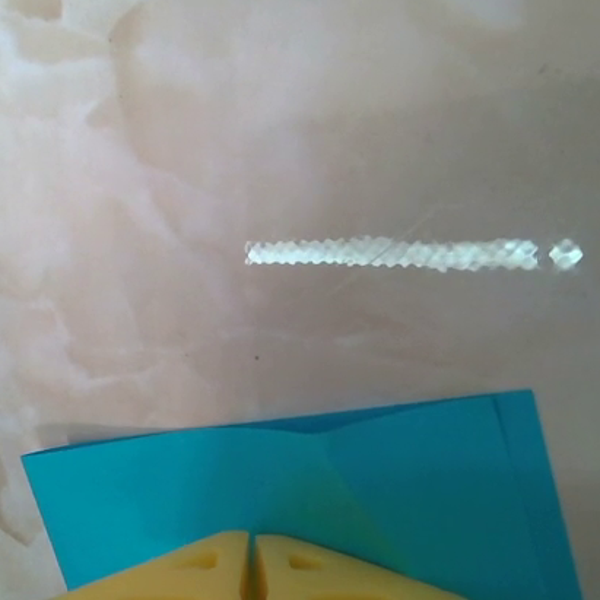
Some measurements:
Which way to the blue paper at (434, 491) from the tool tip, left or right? Right
